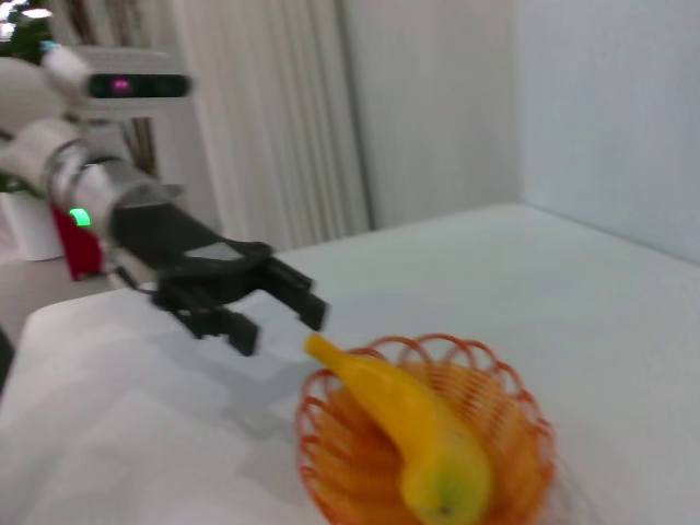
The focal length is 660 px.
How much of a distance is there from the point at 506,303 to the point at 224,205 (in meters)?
1.347

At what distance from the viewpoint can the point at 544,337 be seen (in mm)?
483

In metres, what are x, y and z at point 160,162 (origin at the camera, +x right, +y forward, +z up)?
(-0.727, 2.457, 0.375)

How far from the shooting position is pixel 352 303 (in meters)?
0.590

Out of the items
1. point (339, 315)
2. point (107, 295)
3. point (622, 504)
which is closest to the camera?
point (622, 504)

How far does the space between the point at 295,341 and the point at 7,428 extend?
0.691 feet

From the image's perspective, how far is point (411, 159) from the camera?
1.532 meters

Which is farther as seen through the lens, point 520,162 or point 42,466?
point 520,162

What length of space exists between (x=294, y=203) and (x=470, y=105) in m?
0.768

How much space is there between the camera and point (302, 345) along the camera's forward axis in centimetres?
52.3

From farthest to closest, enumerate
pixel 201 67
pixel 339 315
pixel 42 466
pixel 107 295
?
pixel 201 67 → pixel 107 295 → pixel 339 315 → pixel 42 466

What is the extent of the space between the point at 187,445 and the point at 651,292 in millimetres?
371

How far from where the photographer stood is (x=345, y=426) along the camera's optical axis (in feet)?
1.204

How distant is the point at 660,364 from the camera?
0.428m

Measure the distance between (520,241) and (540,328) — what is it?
0.695 feet

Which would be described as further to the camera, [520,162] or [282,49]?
[282,49]

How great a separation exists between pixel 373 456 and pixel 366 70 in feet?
4.764

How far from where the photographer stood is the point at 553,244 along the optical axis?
66.8cm

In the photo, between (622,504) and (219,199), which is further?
(219,199)

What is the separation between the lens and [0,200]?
3.139 meters

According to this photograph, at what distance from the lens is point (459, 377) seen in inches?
15.37

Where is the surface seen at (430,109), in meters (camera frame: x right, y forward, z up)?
(0.151, 1.370, 0.318)

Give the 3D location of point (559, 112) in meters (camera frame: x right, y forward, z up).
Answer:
(0.216, 0.713, 0.163)
